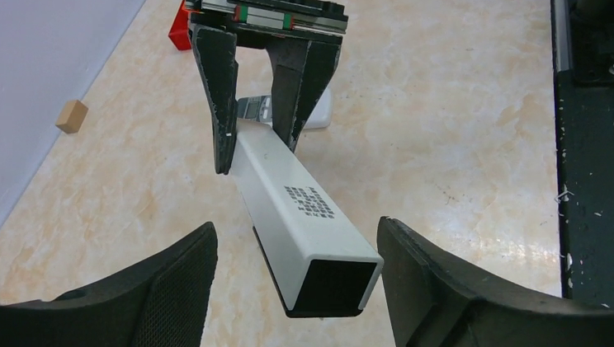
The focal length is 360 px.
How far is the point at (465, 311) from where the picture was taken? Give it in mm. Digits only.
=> 77
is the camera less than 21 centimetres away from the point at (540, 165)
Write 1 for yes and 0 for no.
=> 0
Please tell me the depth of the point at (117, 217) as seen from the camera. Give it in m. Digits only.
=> 0.462
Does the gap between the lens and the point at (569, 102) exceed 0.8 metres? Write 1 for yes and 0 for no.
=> 0
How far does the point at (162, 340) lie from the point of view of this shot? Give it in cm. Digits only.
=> 8.1
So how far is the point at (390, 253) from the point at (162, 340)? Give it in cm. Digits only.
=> 8.4
